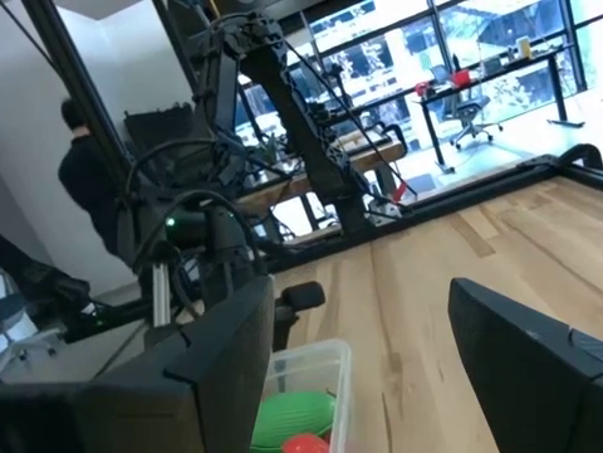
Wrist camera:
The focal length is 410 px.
Which object, pixel [596, 105] or pixel [290, 395], has more distance to the camera? Reply in plain English.
=> Pixel [596, 105], it's more distant.
Calculate the distance from pixel [582, 103] to pixel [305, 107]. Answer in cm. Reply in plain English.
=> I get 380.5 centimeters.
Estimate the real-world distance between pixel [596, 105] and pixel [222, 74]. Answer in cm. Reply in plain English.
=> Somewhere around 403.7 centimeters.
Find the distance between pixel [290, 395] and pixel [348, 50]. Answer in cm. Reply in plain English.
=> About 358.1 centimeters apart.
what is distance of pixel [509, 282] to the camera
Answer in cm. Reply in plain English.
=> 43.7 centimeters.
what depth is pixel [222, 74] at
Answer in cm. Reply in plain English.
=> 50.6 centimeters from the camera.
depth of pixel [305, 107]
Answer in cm. Reply in plain English.
=> The camera is 66.3 centimeters from pixel [305, 107].
